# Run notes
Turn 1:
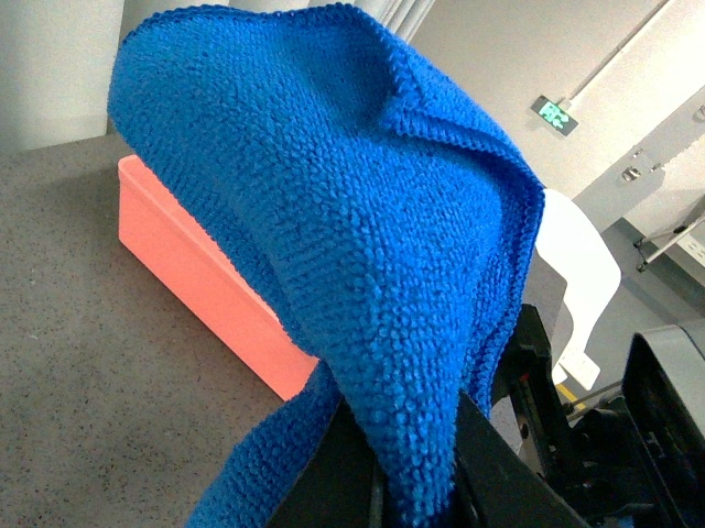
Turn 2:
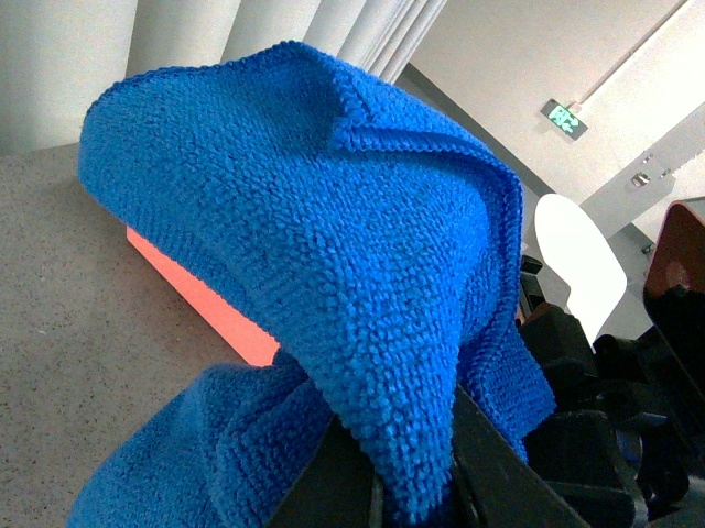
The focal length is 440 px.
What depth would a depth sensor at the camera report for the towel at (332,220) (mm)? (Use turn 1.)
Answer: 78 mm
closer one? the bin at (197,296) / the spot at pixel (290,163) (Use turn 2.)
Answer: The spot at pixel (290,163)
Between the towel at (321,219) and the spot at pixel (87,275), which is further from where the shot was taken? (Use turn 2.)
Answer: The spot at pixel (87,275)
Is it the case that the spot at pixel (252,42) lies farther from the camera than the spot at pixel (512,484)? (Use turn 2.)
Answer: Yep
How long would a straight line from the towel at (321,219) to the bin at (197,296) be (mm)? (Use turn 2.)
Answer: 407 mm
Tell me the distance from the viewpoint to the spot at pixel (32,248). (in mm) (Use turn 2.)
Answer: 418 mm
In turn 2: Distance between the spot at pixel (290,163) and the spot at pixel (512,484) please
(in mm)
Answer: 69 mm
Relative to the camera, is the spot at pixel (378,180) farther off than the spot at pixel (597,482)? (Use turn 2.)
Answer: Nope
